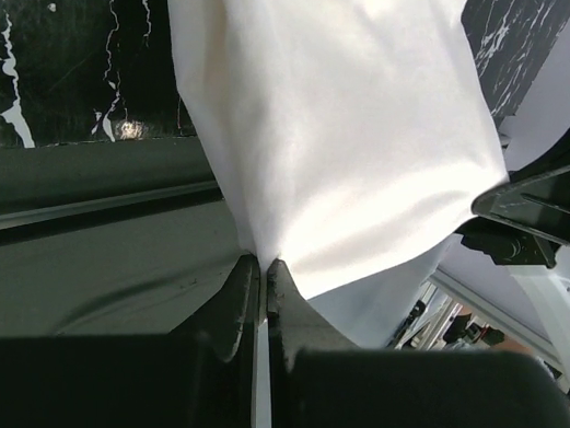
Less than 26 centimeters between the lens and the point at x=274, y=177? Yes
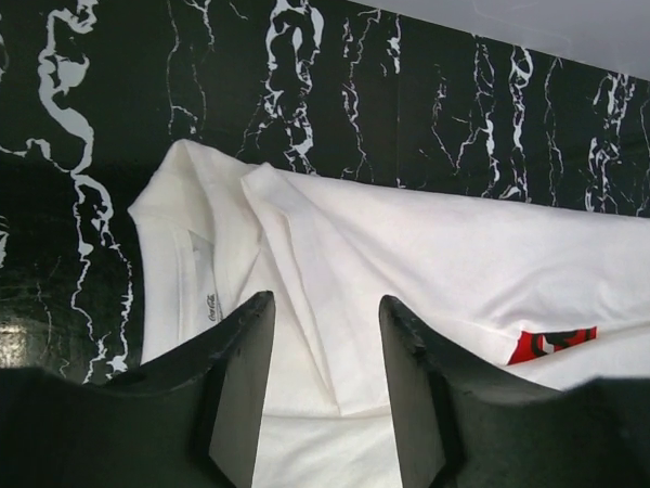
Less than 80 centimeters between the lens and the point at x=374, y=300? Yes
